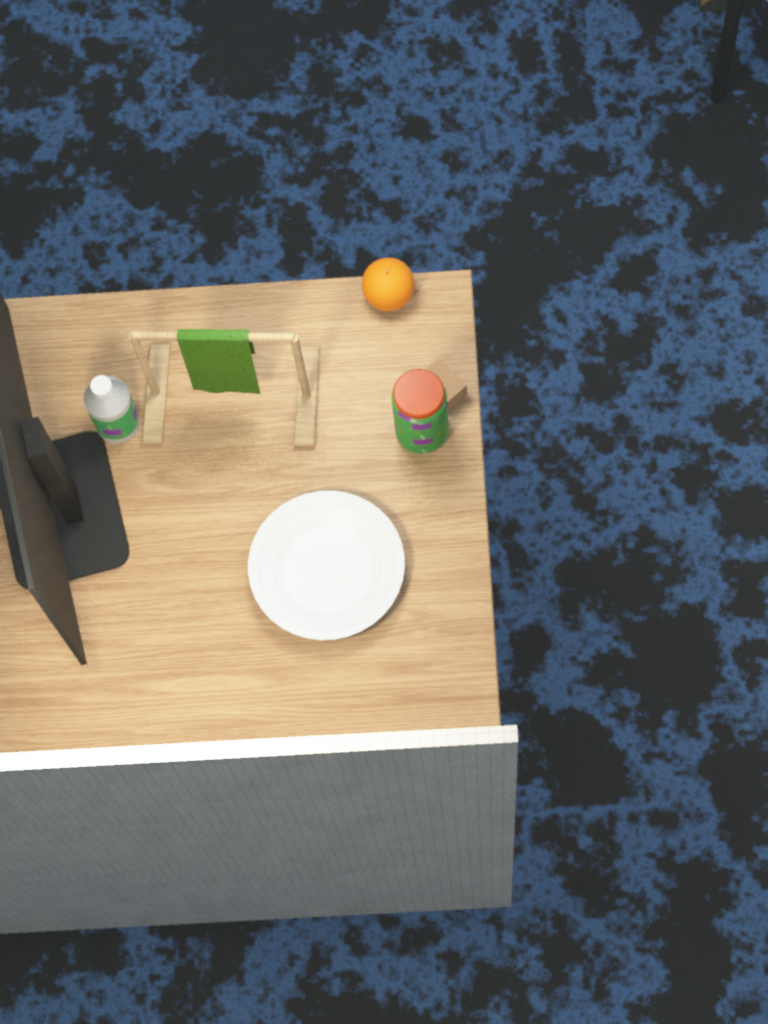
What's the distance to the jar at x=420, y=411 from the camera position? Somewhere near 2.91 m.
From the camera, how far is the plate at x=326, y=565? Roughly 2.99 m from the viewpoint.
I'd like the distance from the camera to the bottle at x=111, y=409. Approximately 2.97 m.
